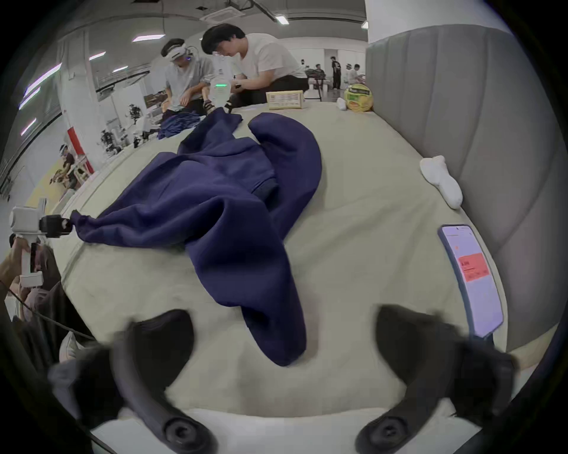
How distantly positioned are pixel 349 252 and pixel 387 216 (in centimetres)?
8.0

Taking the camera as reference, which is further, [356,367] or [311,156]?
[311,156]

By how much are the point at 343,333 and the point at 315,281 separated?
0.180ft

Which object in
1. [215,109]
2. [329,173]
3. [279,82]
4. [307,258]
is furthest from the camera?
[279,82]

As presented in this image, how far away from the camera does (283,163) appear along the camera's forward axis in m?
0.270

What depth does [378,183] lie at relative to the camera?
0.771 feet

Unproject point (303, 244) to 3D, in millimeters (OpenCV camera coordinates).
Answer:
(21, 19, 179)

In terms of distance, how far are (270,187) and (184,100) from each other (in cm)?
153.2

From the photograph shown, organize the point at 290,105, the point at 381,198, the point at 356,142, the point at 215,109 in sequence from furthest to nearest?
the point at 290,105, the point at 215,109, the point at 356,142, the point at 381,198

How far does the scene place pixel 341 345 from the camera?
0.368 feet

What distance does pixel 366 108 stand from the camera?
1.887 feet

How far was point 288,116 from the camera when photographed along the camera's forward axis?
53.0 cm

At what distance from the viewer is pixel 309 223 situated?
0.645 feet

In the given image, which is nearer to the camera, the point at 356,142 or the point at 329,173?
the point at 329,173

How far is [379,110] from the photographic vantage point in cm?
51.5

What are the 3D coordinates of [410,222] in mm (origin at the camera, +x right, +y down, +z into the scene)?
(167, -6, 182)

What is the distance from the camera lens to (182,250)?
0.614 ft

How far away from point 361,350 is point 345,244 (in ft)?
0.359

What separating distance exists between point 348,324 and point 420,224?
0.163 m

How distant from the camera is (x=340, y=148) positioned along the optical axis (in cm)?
32.0

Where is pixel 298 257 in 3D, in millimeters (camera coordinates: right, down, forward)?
(15, 31, 170)

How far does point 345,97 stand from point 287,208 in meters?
0.733

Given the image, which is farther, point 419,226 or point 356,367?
point 419,226
